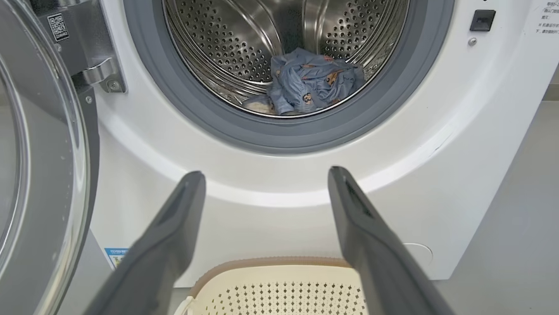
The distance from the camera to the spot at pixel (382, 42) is 25.9 inches.
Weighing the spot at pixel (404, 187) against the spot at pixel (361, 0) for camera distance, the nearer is the spot at pixel (404, 187).
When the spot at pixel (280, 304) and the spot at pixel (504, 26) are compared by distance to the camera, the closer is the spot at pixel (504, 26).
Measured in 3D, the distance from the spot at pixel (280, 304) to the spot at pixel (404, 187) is 10.7 inches.
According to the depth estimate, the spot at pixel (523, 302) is 21.7 inches from the camera.
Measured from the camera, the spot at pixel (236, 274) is 19.1 inches away.
